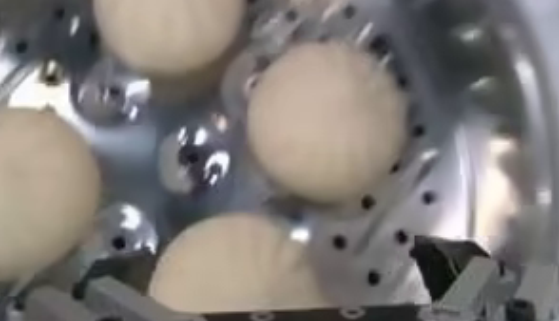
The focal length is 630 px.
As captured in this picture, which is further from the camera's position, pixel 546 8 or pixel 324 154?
pixel 546 8

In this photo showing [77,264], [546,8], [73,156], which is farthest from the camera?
[546,8]

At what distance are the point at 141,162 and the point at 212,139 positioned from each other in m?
0.035

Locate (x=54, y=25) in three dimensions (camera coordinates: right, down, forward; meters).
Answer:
(-0.113, -0.068, 0.305)

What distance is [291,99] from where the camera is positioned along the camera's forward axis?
27.8cm

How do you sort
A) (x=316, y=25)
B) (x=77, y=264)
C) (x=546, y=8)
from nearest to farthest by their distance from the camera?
(x=77, y=264)
(x=316, y=25)
(x=546, y=8)

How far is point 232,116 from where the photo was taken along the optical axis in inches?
12.13

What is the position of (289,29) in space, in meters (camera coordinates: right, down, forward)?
(0.005, -0.068, 0.321)

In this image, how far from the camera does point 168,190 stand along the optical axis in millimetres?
294

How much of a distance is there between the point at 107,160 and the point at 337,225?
0.113 m

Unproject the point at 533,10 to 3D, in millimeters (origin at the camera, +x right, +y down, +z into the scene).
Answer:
(214, -127, 529)

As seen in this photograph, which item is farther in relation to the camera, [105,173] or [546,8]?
[546,8]

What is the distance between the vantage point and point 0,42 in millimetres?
299

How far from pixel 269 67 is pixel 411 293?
125 mm

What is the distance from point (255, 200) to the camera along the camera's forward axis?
300 millimetres

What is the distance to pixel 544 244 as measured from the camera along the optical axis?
0.799 feet

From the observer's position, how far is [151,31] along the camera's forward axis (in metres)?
0.259

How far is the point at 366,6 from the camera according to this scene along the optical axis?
12.50 inches

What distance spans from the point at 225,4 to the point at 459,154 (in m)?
0.129

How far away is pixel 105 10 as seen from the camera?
26.7cm

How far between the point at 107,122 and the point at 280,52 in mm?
93

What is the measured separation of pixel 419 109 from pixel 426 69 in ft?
0.067

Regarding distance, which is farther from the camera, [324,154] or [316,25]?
[316,25]
